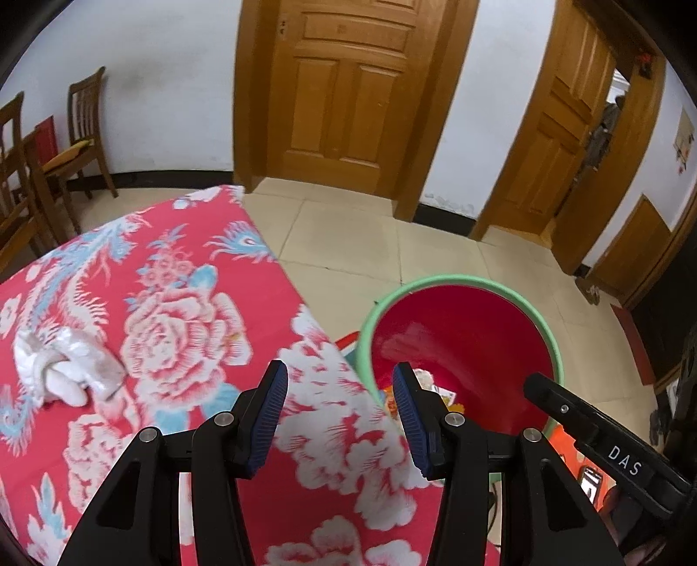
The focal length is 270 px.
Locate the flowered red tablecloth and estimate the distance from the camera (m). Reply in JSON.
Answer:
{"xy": [174, 283], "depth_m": 0.219}

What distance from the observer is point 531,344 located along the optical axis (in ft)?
0.920

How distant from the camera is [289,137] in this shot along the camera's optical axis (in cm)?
127.7

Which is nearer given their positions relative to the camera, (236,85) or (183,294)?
(183,294)

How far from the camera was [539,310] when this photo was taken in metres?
1.130

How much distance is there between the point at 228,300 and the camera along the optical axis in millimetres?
217

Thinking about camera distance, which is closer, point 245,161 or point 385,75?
point 385,75

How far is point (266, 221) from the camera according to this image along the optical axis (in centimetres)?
119.4

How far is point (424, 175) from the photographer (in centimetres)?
115.9

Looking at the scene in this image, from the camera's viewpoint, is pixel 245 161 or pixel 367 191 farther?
pixel 367 191

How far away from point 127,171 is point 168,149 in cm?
41.8

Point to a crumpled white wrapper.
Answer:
[65,365]

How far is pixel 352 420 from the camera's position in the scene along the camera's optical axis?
170 mm

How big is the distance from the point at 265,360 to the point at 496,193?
4.643 ft

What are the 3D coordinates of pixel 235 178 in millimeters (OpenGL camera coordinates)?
(-574, 642, -1267)

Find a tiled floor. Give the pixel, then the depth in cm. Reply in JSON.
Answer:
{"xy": [370, 243], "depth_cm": 120.0}

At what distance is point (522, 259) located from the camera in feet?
4.584

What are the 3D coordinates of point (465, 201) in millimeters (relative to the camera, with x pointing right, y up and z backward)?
(645, 503, -1241)

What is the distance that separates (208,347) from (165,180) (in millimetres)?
1638

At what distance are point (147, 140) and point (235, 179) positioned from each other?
0.669 m
